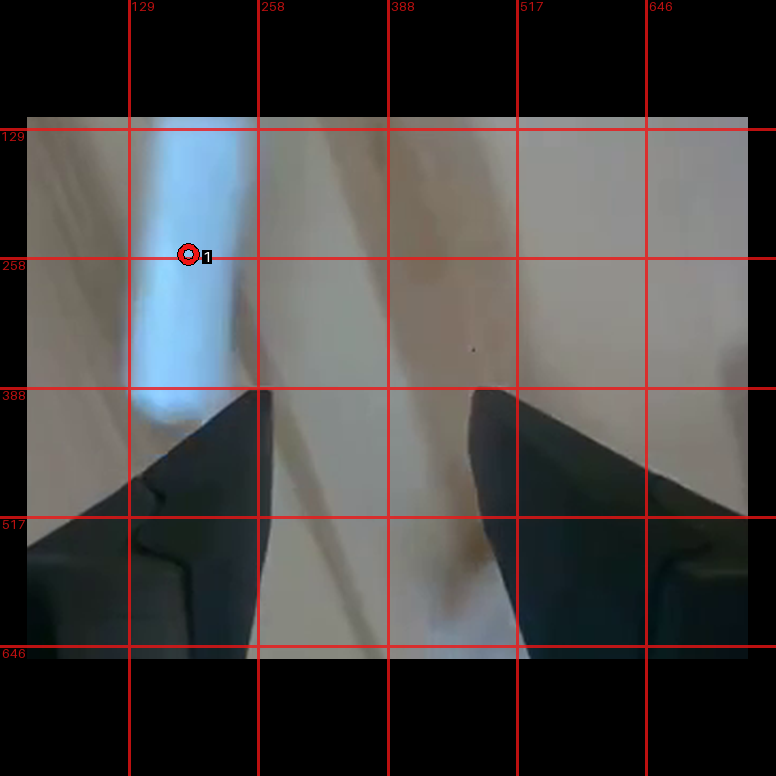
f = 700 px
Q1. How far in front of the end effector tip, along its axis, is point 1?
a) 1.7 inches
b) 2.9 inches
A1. b)

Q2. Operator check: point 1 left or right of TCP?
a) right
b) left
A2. b)

